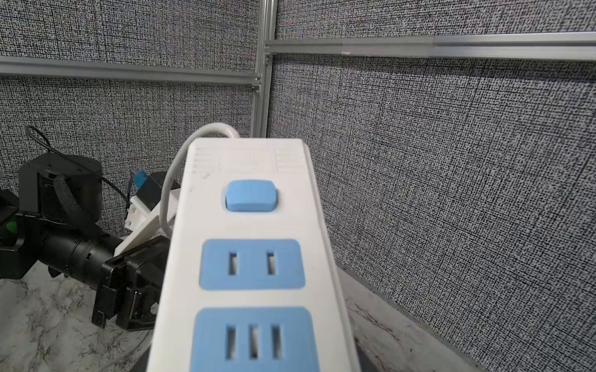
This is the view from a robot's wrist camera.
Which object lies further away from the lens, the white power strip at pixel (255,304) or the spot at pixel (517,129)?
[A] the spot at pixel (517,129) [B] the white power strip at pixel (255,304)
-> A
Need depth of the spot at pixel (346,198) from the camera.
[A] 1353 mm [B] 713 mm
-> B
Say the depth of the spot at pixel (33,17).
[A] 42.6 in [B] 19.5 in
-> B
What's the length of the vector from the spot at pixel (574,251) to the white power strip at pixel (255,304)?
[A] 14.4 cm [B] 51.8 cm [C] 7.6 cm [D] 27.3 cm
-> B
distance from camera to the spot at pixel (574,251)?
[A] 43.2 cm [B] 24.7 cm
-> A
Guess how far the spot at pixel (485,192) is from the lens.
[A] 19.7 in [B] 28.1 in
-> A
